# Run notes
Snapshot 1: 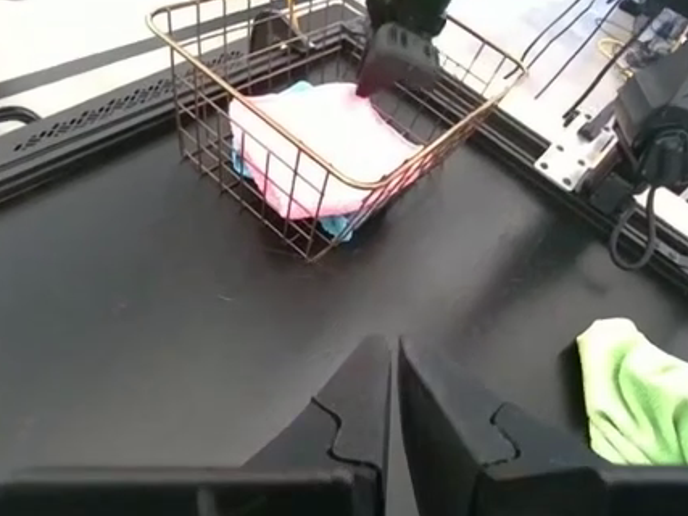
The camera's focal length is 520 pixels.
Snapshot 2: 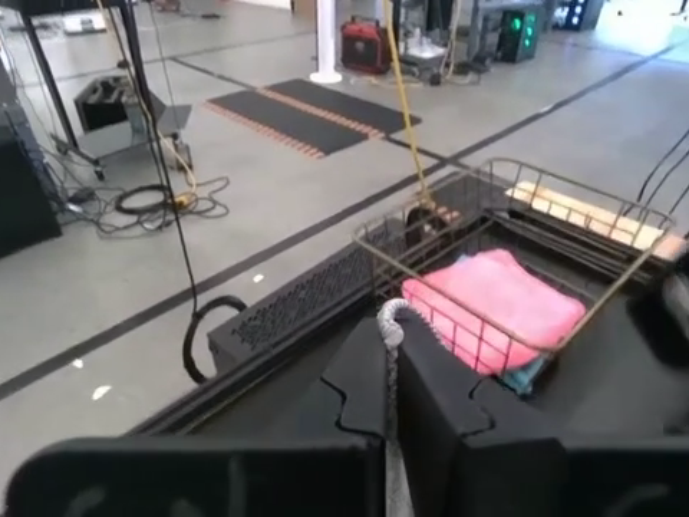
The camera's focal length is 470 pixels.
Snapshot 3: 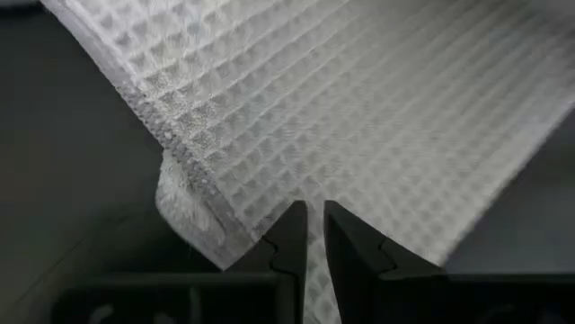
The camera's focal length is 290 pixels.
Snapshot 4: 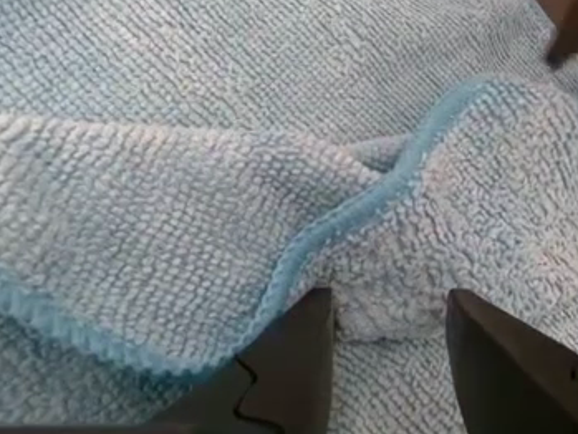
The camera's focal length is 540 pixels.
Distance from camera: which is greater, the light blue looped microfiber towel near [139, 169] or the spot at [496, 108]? the spot at [496, 108]
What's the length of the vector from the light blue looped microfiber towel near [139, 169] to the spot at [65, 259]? 2.0 cm
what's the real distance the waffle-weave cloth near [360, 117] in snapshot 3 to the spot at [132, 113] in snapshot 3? 9.0 cm
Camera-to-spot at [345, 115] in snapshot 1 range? 48.2 cm
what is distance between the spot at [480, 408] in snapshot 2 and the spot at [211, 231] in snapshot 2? 223.2 cm
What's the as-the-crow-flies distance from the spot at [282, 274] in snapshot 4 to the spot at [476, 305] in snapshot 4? 3.6 cm
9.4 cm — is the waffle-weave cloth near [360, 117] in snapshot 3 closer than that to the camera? no
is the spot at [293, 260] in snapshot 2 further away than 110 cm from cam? yes
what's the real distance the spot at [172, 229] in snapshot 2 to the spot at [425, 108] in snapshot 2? 219.2 cm
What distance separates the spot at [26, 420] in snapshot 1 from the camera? 31.0 cm
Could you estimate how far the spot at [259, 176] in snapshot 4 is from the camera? 10.6 cm
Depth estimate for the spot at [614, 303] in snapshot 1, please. 51.9 cm
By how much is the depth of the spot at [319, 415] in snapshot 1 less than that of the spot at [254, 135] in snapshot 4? 3.9 cm
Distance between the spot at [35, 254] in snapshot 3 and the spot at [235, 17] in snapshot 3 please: 10.8 cm
